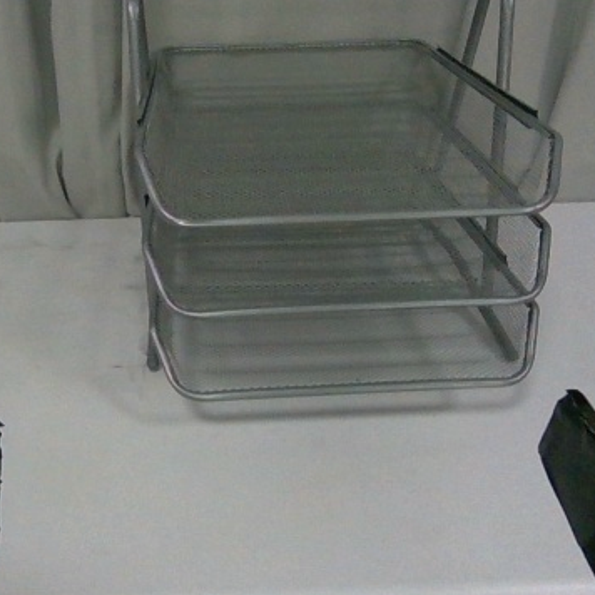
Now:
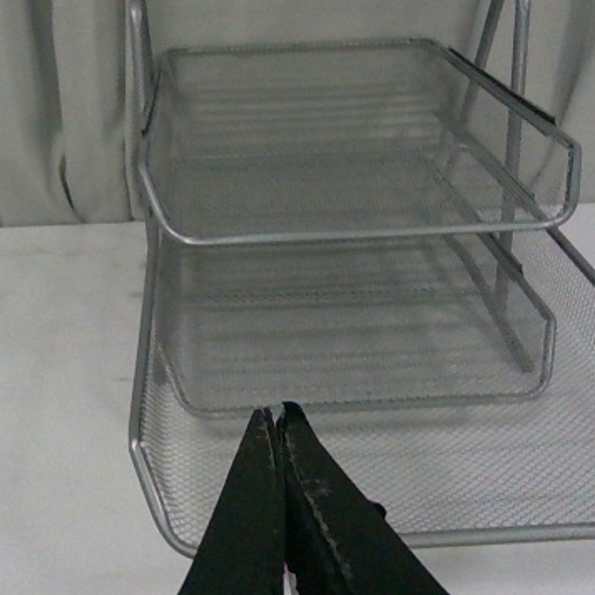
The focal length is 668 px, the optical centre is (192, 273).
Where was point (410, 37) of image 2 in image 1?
[400, 37]
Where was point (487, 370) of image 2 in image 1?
[473, 359]
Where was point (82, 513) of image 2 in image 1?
[76, 493]
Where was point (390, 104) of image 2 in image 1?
[380, 103]
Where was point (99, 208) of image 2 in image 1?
[95, 203]
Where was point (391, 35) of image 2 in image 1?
[382, 35]
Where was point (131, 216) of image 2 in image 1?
[126, 212]
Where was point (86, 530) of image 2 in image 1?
[79, 508]
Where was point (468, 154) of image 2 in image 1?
[455, 148]
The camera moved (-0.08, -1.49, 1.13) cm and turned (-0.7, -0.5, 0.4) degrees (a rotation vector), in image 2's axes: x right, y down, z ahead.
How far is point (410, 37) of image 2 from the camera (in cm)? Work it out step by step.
In image 1: (400, 37)
Lens distortion: small
Without the rotation = (400, 37) rotated by (0.7, 0.5, -0.4) degrees = (406, 26)
Shift in y = 26 - 37 = -11 px
Pixels from centre = 26 - 273 = -247 px
Depth = (focal length · move down - pixels from centre · move ahead) / shift = (668 · (-1.49) - (-247) · 1.13) / (-11) = (-995.32 - (-279.11)) / (-11) = -716.21 / (-11) = 65.1 cm
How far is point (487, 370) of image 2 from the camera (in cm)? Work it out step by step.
In image 1: (473, 359)
Lens distortion: small
Without the rotation = (473, 359) rotated by (0.7, 0.5, -0.4) degrees = (480, 349)
Shift in y = 349 - 370 = -21 px
Pixels from centre = 349 - 273 = 76 px
Depth = (focal length · move down - pixels from centre · move ahead) / shift = (668 · (-1.49) - 76 · 1.13) / (-21) = (-995.32 - 85.88) / (-21) = -1081.2 / (-21) = 51.5 cm
